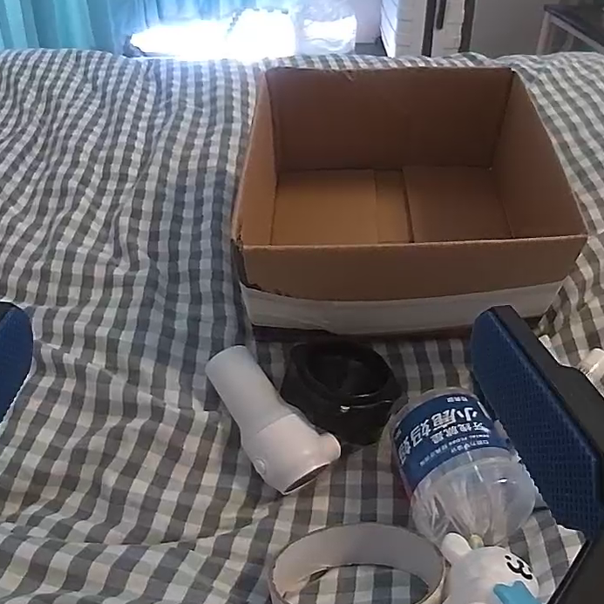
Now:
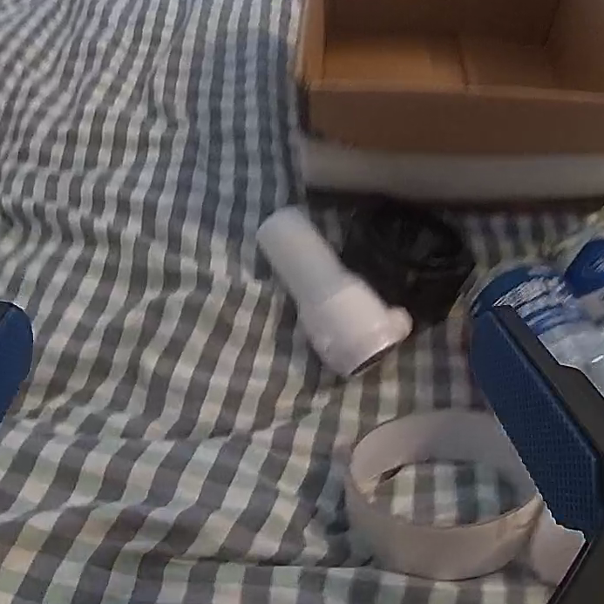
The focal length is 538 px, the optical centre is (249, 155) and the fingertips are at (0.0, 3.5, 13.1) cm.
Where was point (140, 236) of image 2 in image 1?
[103, 370]
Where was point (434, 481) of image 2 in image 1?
[355, 582]
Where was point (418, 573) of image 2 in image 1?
out of view
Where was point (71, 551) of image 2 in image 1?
out of view
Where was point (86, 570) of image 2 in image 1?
out of view
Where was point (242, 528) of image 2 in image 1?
out of view
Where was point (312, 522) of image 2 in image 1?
out of view
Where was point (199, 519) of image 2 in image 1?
out of view
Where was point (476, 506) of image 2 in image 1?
out of view
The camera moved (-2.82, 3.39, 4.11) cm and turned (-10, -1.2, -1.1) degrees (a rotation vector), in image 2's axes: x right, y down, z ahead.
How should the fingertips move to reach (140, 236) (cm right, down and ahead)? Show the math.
In image 1: (103, 370)
Lens distortion: too large to triangulate
Depth ≈ 30.3 cm
Right of the camera ≈ -6.3 cm
Down from the camera ≈ 4.7 cm
Offset = (right, down, depth) − fingertips = (-6.3, 4.7, 30.3) − (0.0, 3.5, 13.1) = (-6.3, 1.2, 17.2) cm
Would the fingertips close on that exact spot? no
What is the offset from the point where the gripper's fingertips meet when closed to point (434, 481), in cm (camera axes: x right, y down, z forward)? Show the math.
In image 1: (355, 582)
Lens distortion: too large to triangulate
Depth ≈ 20.1 cm
Right of the camera ≈ 8.4 cm
Down from the camera ≈ 14.8 cm
Offset = (right, down, depth) − fingertips = (8.4, 14.8, 20.1) − (0.0, 3.5, 13.1) = (8.4, 11.3, 7.0) cm
Would the fingertips close on that exact spot? no
